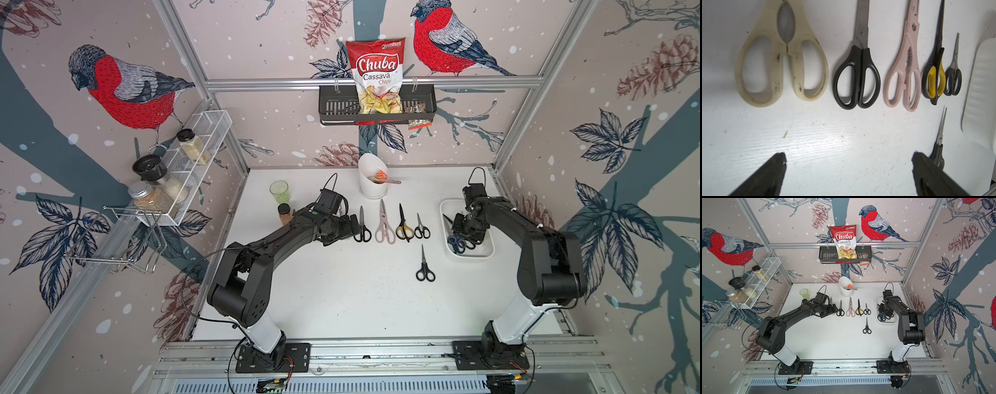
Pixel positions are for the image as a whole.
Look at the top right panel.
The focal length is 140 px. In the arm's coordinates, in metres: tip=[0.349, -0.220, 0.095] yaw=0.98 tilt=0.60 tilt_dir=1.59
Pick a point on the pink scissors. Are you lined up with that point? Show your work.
Pink scissors: pixel (907, 49)
Where the gripper would land, going straight down: (816, 116)
Gap right in the image ≈ 0.144 m
Gap up in the image ≈ 0.075 m
Image right, in the arm's axes = (cos(yaw), sin(yaw)) = (cos(0.98), sin(0.98)) = (0.557, 0.830)
Image up, in the arm's axes = (-sin(yaw), cos(yaw)) = (-0.830, 0.557)
Move = gap right * image right + gap up * image up = 0.144 * (0.557, 0.830) + 0.075 * (-0.830, 0.557) = (0.018, 0.161) m
Goal = tip + move = (0.349, -0.220) + (0.018, 0.161) = (0.367, -0.059) m
Distance to move = sqrt(0.018^2 + 0.161^2) = 0.162 m
Lined up (within 0.02 m)? 0.162 >= 0.02, so no
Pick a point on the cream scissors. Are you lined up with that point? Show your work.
Cream scissors: pixel (781, 43)
Where the gripper would land, going straight down: (816, 116)
Gap right in the image ≈ -0.033 m
Gap up in the image ≈ 0.076 m
Image right, in the arm's axes = (cos(yaw), sin(yaw)) = (cos(0.98), sin(0.98)) = (0.557, 0.830)
Image up, in the arm's axes = (-sin(yaw), cos(yaw)) = (-0.830, 0.557)
Move = gap right * image right + gap up * image up = -0.033 * (0.557, 0.830) + 0.076 * (-0.830, 0.557) = (-0.081, 0.015) m
Goal = tip + move = (0.349, -0.220) + (-0.081, 0.015) = (0.268, -0.205) m
Distance to move = sqrt((-0.081)^2 + 0.015^2) = 0.082 m
Lined up (within 0.02 m)? 0.082 >= 0.02, so no
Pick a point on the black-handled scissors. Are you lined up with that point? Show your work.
Black-handled scissors: pixel (859, 49)
Where the gripper would land, going straight down: (816, 116)
Gap right in the image ≈ 0.054 m
Gap up in the image ≈ 0.072 m
Image right, in the arm's axes = (cos(yaw), sin(yaw)) = (cos(0.98), sin(0.98)) = (0.557, 0.830)
Image up, in the arm's axes = (-sin(yaw), cos(yaw)) = (-0.830, 0.557)
Move = gap right * image right + gap up * image up = 0.054 * (0.557, 0.830) + 0.072 * (-0.830, 0.557) = (-0.030, 0.085) m
Goal = tip + move = (0.349, -0.220) + (-0.030, 0.085) = (0.319, -0.135) m
Distance to move = sqrt((-0.030)^2 + 0.085^2) = 0.090 m
Lined up (within 0.02 m)? 0.090 >= 0.02, so no
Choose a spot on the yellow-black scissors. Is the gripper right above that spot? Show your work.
Yellow-black scissors: pixel (936, 65)
Where the gripper would land, going straight down: (816, 116)
Gap right in the image ≈ 0.210 m
Gap up in the image ≈ 0.051 m
Image right, in the arm's axes = (cos(yaw), sin(yaw)) = (cos(0.98), sin(0.98)) = (0.557, 0.830)
Image up, in the arm's axes = (-sin(yaw), cos(yaw)) = (-0.830, 0.557)
Move = gap right * image right + gap up * image up = 0.210 * (0.557, 0.830) + 0.051 * (-0.830, 0.557) = (0.075, 0.203) m
Goal = tip + move = (0.349, -0.220) + (0.075, 0.203) = (0.424, -0.017) m
Distance to move = sqrt(0.075^2 + 0.203^2) = 0.216 m
Lined up (within 0.02 m)? 0.216 >= 0.02, so no
